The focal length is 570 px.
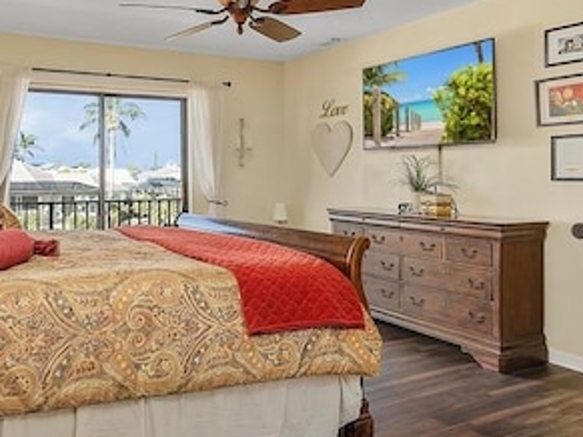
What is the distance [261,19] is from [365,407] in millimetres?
2174

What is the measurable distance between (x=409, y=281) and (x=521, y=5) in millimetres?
2150

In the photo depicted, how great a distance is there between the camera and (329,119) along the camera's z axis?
19.8 ft

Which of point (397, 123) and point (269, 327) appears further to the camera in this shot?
point (397, 123)

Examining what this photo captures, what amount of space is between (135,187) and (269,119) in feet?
5.77

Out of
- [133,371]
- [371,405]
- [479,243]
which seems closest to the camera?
[133,371]

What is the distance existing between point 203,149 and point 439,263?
2.74m

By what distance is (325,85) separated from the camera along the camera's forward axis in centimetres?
606

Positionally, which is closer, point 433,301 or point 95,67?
point 433,301

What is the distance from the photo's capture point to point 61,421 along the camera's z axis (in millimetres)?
2015

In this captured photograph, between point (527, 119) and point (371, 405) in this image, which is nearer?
point (371, 405)

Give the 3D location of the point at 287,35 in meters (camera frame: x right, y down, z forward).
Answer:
(-0.05, -1.17, 3.62)

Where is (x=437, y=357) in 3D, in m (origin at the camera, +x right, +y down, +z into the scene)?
(0.95, 0.94, 4.16)

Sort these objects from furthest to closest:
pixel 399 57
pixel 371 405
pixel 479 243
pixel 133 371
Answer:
1. pixel 399 57
2. pixel 479 243
3. pixel 371 405
4. pixel 133 371

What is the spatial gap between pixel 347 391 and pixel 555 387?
1.65 meters

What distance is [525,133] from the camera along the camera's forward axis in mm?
4379

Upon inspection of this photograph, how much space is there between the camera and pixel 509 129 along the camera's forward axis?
446cm

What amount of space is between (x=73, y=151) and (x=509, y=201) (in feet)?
12.7

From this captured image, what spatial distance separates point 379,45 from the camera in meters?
5.42

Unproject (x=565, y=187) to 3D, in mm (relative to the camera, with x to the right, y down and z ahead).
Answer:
(1783, -220, 4165)

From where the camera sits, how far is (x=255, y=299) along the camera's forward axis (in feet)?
7.78

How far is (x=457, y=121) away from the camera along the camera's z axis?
4688 mm

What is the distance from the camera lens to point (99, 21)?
177 inches
